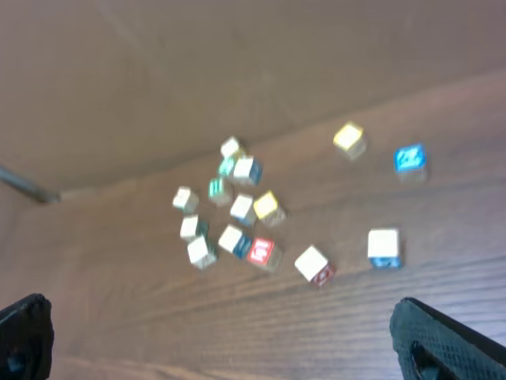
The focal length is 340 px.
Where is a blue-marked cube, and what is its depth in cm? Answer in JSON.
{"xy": [409, 156], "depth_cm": 40.0}
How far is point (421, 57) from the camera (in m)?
0.438
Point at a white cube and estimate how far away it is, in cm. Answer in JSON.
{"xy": [244, 212], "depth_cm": 49.5}
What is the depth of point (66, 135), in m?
0.738
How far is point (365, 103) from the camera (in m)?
0.517
